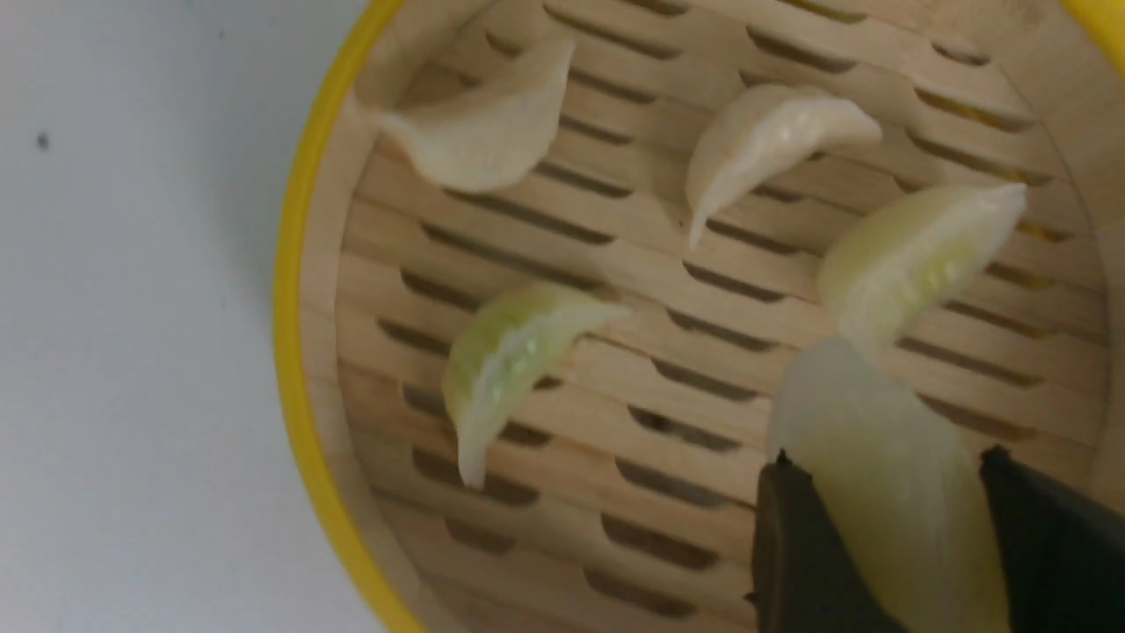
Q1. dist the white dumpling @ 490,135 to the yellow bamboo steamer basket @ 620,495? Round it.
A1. That's roughly 11 centimeters.

